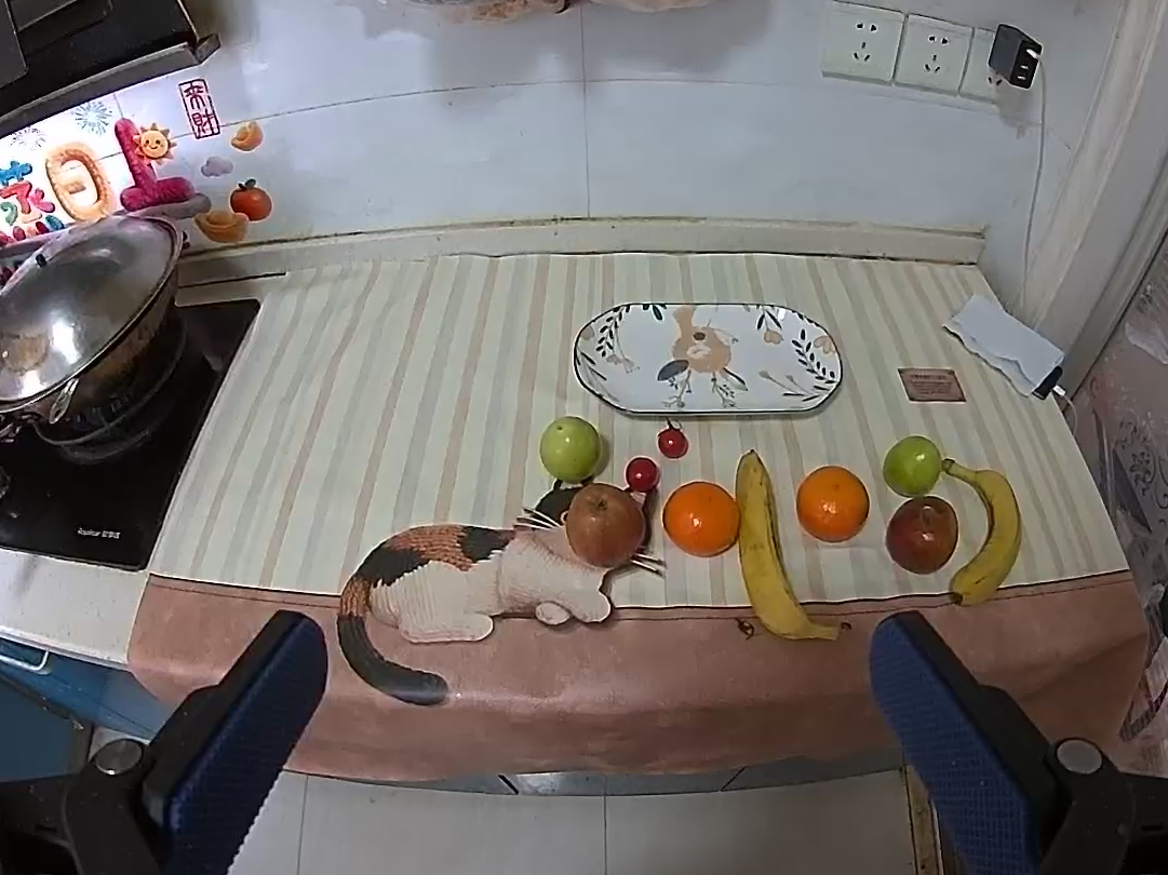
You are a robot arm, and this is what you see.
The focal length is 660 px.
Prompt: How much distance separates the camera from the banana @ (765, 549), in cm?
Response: 52.2

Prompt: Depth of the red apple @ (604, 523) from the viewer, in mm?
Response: 516

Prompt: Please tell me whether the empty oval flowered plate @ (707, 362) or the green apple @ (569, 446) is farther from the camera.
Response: empty oval flowered plate

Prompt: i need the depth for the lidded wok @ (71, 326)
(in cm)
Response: 53.5

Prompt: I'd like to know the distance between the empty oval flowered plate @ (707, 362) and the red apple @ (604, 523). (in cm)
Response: 25.5

